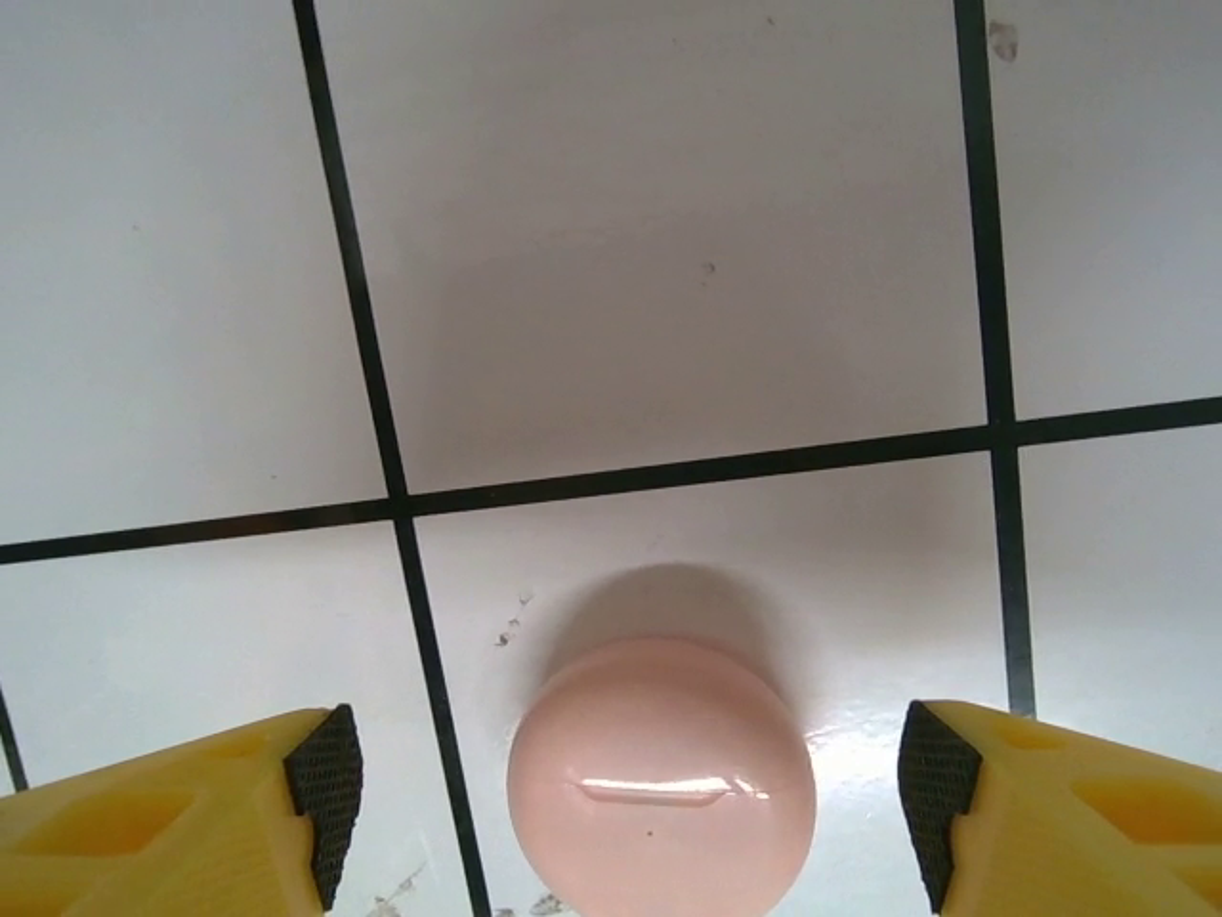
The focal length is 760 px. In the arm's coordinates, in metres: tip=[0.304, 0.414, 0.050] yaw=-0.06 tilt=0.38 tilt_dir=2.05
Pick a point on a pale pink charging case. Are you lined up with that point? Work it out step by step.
Pale pink charging case: at (663, 782)
Where the gripper would land: (656, 668)
Offset right in the picture ≈ 0.003 m
Offset up in the picture ≈ -0.015 m
Picture right, in the arm's axes = (cos(yaw), sin(yaw)) = (cos(-0.06), sin(-0.06)) = (0.998, -0.060)
Picture up, in the arm's axes = (-sin(yaw), cos(yaw)) = (0.060, 0.998)
Move = offset right × picture right + offset up × picture up = 0.003 × (0.998, -0.060) + (-0.015) × (0.060, 0.998) = (0.002, -0.015) m
Goal = tip + move = (0.304, 0.414) + (0.002, -0.015) = (0.306, 0.399) m
Length of the move = √(0.002² + (-0.015)²) = 0.015 m
Lined up (within 0.02 m)? 0.015 < 0.02, so yes
